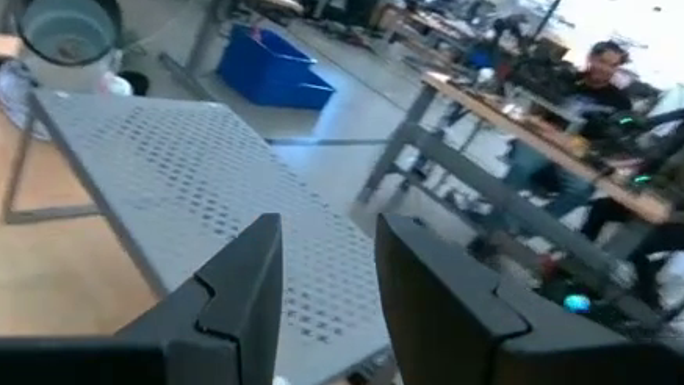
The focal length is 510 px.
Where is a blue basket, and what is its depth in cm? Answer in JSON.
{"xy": [263, 71], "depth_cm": 327.7}
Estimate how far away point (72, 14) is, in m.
0.564
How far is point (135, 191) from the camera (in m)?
0.358
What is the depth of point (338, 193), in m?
2.819
